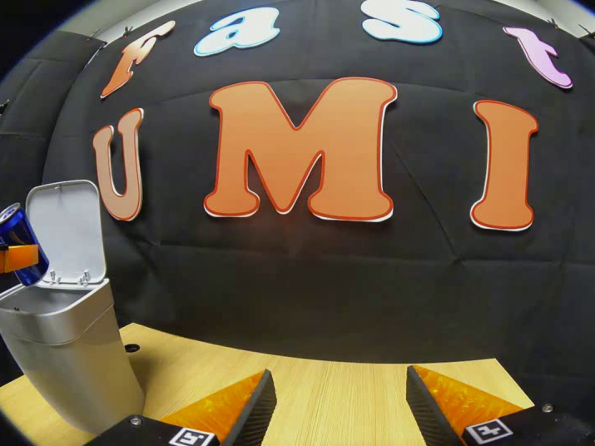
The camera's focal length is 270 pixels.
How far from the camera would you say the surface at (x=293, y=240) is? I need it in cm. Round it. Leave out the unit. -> 49
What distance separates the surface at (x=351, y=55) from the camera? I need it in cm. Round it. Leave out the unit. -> 42
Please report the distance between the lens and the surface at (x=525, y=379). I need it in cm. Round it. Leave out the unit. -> 41
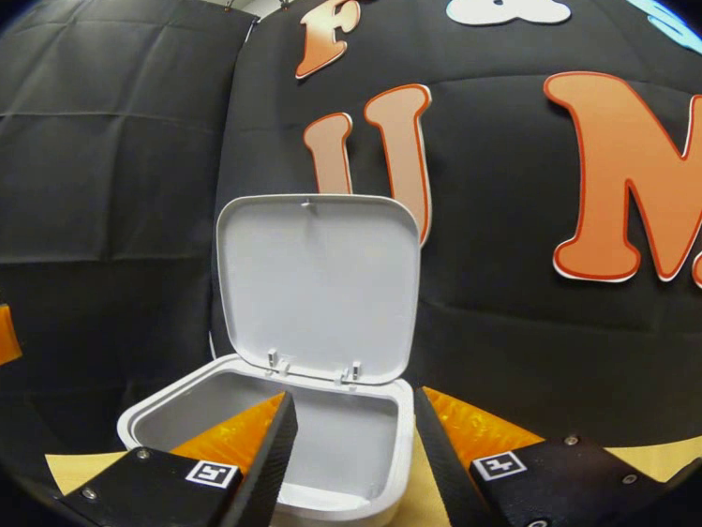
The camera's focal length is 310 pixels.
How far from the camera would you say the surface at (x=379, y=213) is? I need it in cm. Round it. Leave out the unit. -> 25
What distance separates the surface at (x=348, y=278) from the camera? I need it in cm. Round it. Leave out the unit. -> 27
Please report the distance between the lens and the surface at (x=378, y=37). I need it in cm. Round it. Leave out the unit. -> 41
